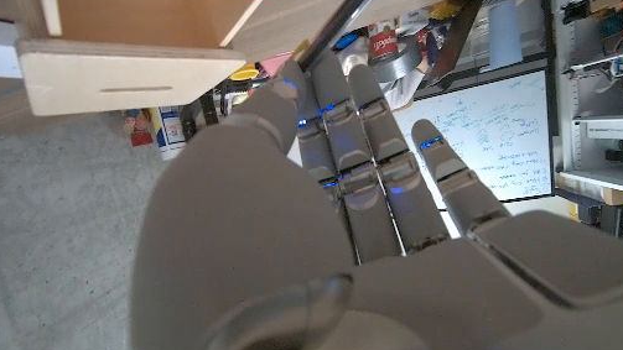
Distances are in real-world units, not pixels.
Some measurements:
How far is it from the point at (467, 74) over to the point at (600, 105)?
Approx. 2.7 ft

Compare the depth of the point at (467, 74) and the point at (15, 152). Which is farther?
The point at (467, 74)

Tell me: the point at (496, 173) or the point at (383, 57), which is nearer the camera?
The point at (383, 57)

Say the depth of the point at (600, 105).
Approx. 5.8 ft

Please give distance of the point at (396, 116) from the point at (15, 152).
Approx. 6.2 ft

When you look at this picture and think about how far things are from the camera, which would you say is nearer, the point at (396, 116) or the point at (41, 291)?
The point at (41, 291)

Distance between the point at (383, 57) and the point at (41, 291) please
Approx. 3.7 ft

